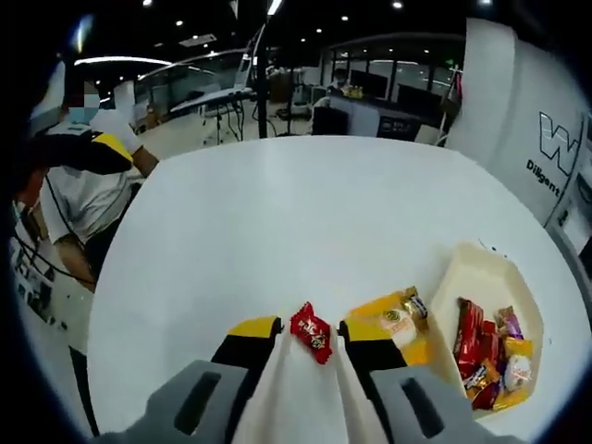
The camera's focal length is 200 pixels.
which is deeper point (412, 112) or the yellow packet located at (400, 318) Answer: point (412, 112)
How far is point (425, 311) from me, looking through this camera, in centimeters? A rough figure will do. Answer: 15cm
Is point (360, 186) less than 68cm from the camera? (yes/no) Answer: yes
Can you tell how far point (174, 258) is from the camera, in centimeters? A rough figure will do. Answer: 18cm
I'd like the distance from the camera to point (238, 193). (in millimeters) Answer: 277mm
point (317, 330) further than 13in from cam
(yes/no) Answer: no
